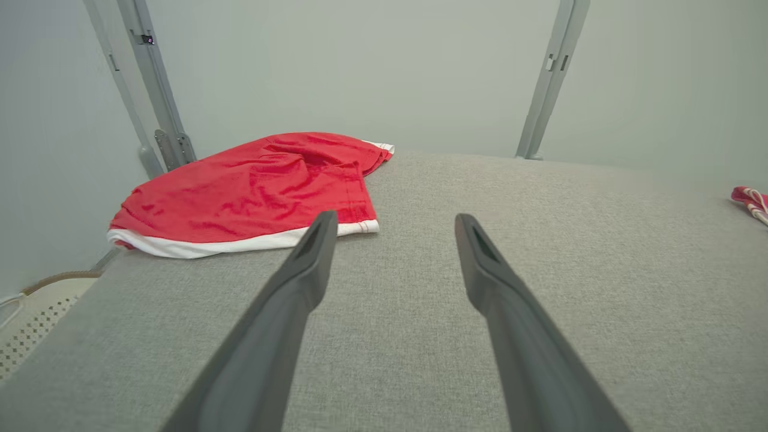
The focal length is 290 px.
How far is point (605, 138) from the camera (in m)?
0.773
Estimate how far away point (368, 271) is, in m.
0.269
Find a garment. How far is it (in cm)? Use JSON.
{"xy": [236, 203], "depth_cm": 33.2}
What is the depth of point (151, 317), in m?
0.233
